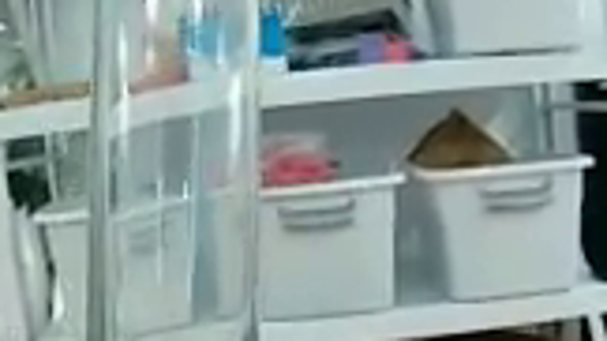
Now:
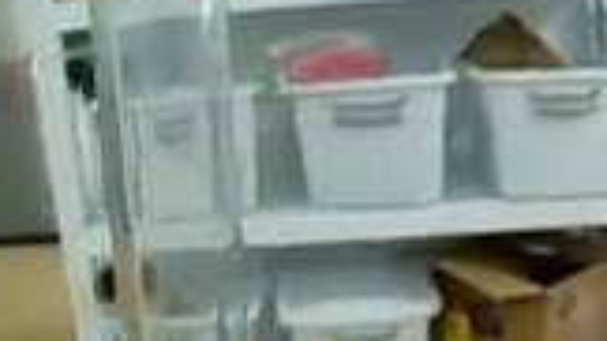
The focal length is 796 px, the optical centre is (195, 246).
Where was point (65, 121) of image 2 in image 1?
[8, 237]
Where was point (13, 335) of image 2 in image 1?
out of view
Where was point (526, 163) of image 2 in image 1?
[478, 261]
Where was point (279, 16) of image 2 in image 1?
hidden
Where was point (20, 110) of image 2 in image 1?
out of view
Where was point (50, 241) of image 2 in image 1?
out of view
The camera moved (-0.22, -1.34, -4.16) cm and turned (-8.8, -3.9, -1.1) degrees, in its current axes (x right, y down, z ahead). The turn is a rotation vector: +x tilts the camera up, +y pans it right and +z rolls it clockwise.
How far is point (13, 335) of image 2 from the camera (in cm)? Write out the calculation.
Same point in image 1: out of view, so can't triangulate
Depth ~ 254.9 cm
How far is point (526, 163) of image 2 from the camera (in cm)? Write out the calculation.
Same point in image 1: (478, 261)
Lens distortion: too large to triangulate
Depth ~ 127.1 cm
